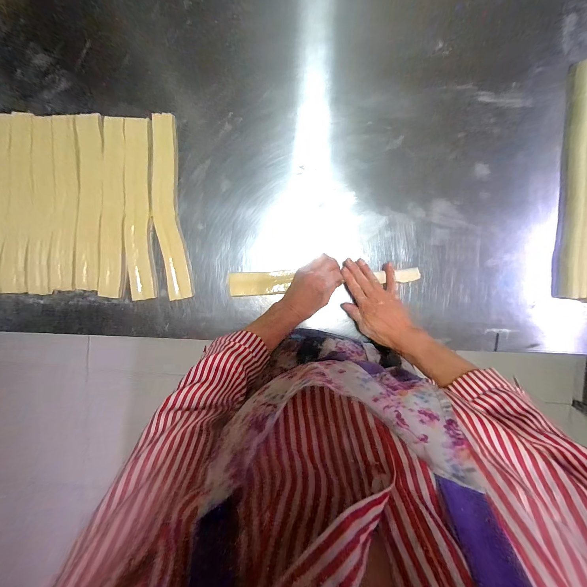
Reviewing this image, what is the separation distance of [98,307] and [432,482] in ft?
1.95

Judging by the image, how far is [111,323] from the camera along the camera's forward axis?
0.52m

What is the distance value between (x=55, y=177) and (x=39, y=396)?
3.992 feet

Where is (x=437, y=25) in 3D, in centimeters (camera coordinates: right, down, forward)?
(29.4, -54.7, 54.5)

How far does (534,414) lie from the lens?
29.8cm

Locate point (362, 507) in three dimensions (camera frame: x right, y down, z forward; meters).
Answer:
(0.038, 0.118, 0.147)

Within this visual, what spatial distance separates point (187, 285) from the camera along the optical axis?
513mm

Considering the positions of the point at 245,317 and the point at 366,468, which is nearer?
the point at 366,468

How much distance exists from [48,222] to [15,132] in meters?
0.18

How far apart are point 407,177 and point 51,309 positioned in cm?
74.5

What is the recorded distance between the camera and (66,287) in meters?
0.52

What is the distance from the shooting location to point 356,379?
22.8cm

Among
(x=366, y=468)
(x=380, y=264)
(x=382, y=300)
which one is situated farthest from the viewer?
(x=380, y=264)

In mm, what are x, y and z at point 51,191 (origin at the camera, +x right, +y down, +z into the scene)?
(-461, -194, 509)

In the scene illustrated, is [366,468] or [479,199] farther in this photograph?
[479,199]

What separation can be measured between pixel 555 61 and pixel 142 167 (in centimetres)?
81.0

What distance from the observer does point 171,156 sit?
511 mm

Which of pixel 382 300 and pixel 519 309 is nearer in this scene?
pixel 382 300

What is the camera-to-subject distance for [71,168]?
512 mm

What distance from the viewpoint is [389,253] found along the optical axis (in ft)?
1.70

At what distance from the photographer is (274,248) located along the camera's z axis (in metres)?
0.52

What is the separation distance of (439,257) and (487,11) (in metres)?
0.52

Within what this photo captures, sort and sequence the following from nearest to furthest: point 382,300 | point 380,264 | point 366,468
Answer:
point 366,468 → point 382,300 → point 380,264
